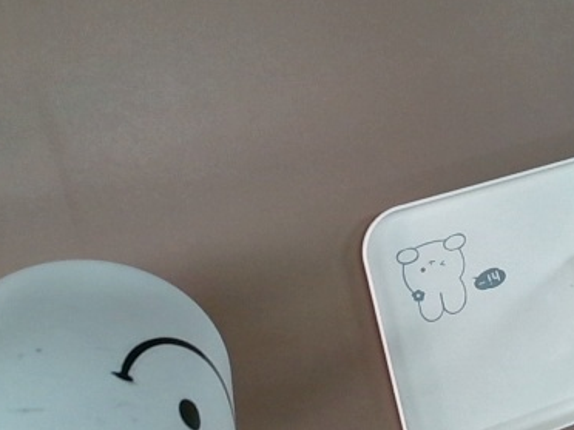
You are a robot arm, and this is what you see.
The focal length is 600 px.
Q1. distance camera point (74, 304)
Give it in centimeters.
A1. around 14.6 cm

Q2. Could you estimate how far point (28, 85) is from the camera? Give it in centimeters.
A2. around 40.4 cm

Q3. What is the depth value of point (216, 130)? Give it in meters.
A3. around 0.432 m

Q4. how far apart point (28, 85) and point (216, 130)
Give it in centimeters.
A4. around 12.8 cm

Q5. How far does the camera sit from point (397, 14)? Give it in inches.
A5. around 18.1 in

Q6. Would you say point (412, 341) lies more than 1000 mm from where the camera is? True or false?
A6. false

